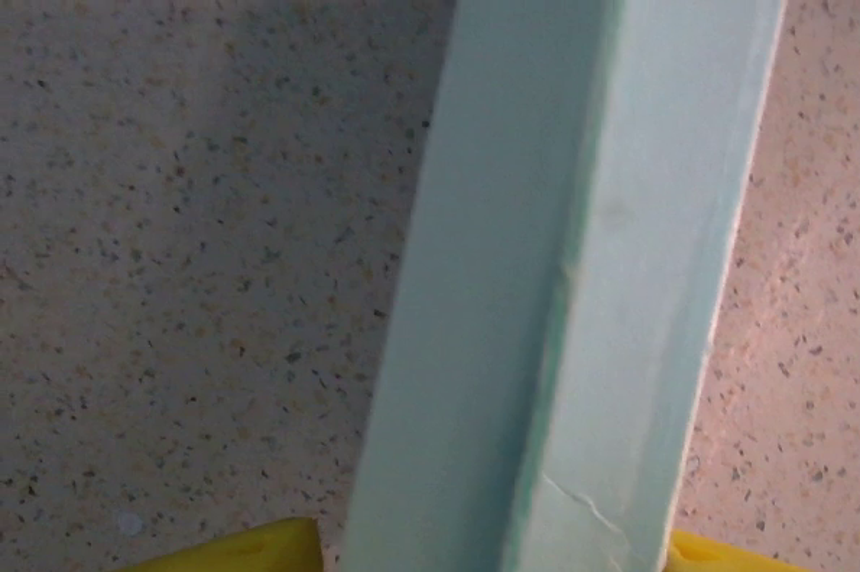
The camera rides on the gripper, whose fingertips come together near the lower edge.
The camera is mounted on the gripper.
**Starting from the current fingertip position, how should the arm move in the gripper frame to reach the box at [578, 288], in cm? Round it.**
right 1 cm; up 5 cm; back 1 cm

